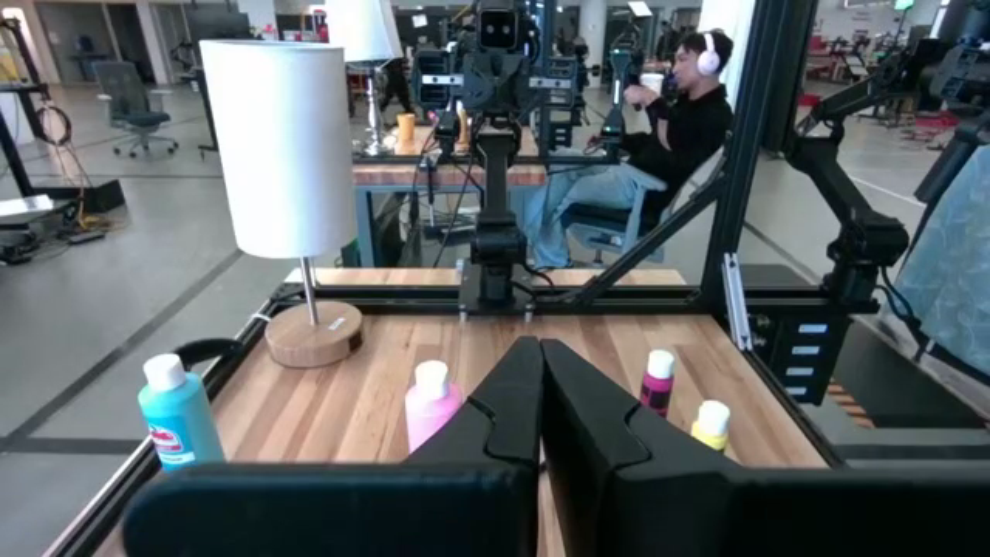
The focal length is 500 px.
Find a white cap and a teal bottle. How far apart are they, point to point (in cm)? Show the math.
White cap: pixel (430, 370), depth ≈ 42.2 cm
Teal bottle: pixel (174, 401), depth ≈ 42.8 cm
Difference across the image ≈ 22.5 cm
Depth difference = 42.8 − 42.2 = 0.6 cm
Straight-line distance = √(difference across the image² + depth difference²) = √(22.5² + 0.6²) = 22.5 cm
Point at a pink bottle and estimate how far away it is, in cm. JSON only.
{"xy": [435, 399], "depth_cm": 41.9}
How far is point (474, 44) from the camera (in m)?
0.581
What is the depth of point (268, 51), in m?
0.527
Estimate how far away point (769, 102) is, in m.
0.688
